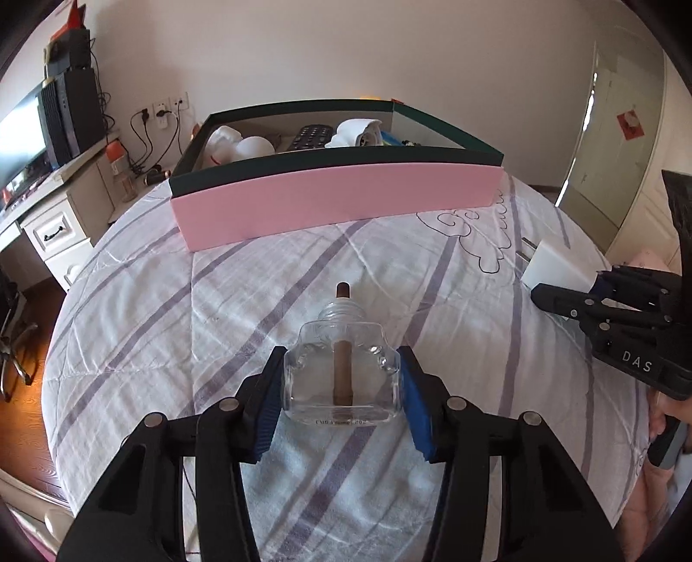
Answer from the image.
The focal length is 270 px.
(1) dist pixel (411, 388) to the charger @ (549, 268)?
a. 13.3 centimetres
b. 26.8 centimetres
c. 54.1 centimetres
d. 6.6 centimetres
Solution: a
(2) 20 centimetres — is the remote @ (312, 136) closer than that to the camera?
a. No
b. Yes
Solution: a
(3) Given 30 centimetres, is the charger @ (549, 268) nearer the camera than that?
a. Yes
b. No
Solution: a
